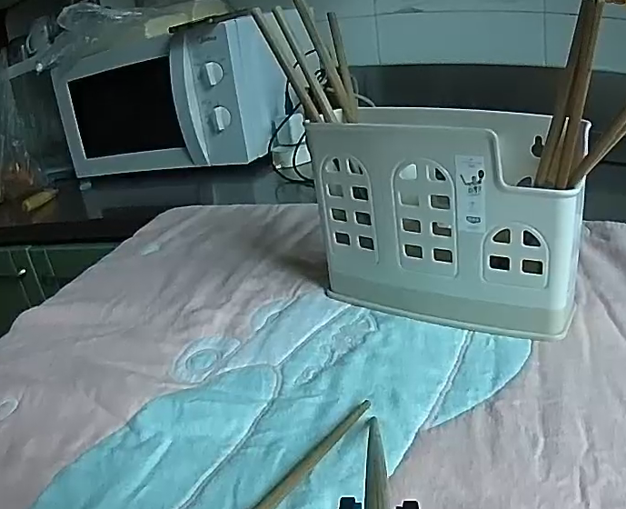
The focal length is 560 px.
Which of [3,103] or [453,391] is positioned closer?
[453,391]

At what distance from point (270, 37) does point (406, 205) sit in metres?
0.164

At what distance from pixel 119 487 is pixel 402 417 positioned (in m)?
0.172

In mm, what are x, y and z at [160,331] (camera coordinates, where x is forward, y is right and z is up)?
(443, -125, -59)

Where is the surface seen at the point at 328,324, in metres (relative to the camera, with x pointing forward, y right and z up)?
(0.419, 0.012, -0.052)

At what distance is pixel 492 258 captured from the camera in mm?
356

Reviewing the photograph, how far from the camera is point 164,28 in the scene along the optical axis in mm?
946

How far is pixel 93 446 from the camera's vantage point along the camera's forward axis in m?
0.328

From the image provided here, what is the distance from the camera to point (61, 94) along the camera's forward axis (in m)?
1.007

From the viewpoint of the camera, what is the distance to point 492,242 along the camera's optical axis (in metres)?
0.351

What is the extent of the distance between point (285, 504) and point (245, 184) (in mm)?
636

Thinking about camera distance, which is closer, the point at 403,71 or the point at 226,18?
the point at 226,18

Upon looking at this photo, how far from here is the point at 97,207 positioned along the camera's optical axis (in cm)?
91.2

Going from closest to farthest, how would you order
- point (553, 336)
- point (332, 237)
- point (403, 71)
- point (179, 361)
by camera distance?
point (553, 336) → point (179, 361) → point (332, 237) → point (403, 71)

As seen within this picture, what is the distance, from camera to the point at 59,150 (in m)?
1.208

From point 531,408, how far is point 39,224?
89.9cm

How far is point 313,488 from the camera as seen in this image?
27.1cm

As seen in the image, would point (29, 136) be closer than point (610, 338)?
No

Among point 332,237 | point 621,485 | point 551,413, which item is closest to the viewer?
point 621,485

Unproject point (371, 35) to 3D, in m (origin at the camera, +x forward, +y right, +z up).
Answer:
(1.087, 0.107, 0.454)

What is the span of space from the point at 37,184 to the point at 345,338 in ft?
3.372

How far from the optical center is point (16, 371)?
1.410ft

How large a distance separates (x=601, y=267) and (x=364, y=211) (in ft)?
0.714
